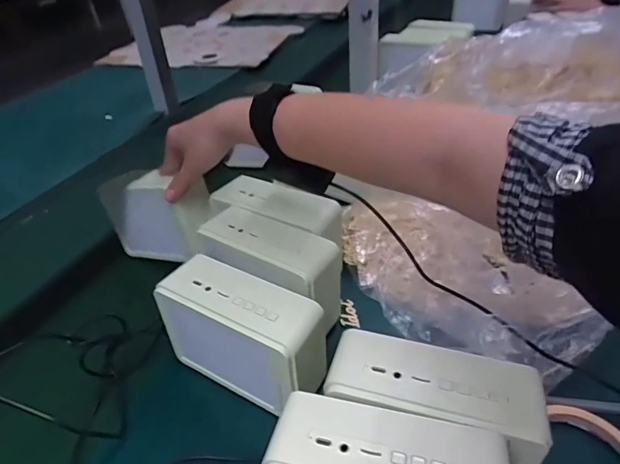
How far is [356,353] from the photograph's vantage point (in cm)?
31.1

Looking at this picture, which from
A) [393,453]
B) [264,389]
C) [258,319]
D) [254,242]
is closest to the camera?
[393,453]

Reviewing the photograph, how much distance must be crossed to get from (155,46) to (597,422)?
912mm

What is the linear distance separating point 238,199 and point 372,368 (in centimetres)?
24.6

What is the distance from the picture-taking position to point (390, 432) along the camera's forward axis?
0.268 metres

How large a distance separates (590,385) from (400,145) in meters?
0.267

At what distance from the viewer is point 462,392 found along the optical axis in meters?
0.286

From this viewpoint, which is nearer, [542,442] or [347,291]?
[542,442]

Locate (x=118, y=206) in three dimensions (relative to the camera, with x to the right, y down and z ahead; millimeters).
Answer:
(-245, -33, 571)

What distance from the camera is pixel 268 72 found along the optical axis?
1.199 meters

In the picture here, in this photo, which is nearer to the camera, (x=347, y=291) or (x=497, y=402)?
(x=497, y=402)

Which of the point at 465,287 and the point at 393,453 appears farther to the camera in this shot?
the point at 465,287

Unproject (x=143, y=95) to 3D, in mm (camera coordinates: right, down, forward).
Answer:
(-374, -307, 999)

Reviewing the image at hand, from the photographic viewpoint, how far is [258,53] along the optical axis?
4.373 feet

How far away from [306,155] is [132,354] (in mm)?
260

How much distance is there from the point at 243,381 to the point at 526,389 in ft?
0.731

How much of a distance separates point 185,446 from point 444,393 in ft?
0.768

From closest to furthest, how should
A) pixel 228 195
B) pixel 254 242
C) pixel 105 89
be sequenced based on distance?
1. pixel 254 242
2. pixel 228 195
3. pixel 105 89

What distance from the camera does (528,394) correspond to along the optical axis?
28.3 cm

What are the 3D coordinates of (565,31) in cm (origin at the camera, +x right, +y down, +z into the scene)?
(34.6, -27.2, 60.4)

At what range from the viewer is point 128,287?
614 mm

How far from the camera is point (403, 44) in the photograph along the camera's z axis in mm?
981

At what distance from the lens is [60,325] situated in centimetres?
60.6
